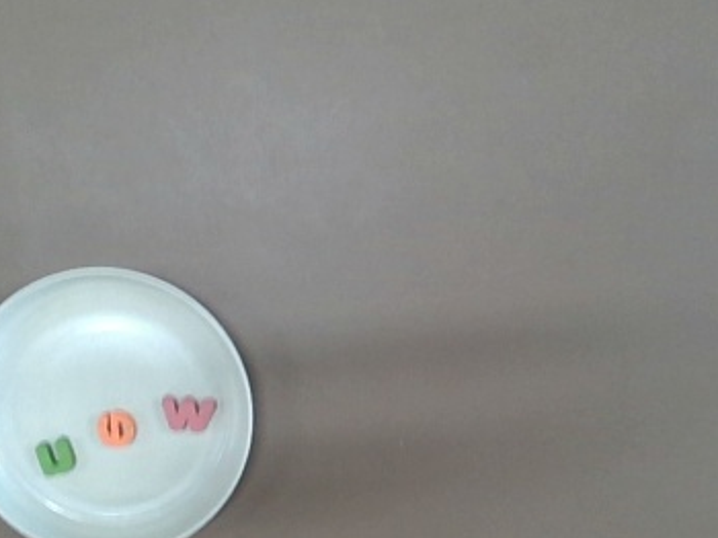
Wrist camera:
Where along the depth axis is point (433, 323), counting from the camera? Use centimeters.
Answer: 55 cm.
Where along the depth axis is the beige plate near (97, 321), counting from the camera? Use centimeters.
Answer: 53 cm.
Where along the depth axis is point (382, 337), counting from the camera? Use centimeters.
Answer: 55 cm.
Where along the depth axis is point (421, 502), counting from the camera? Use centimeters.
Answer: 56 cm.
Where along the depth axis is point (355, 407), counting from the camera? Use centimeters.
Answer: 55 cm.
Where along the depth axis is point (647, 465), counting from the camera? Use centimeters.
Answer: 57 cm.
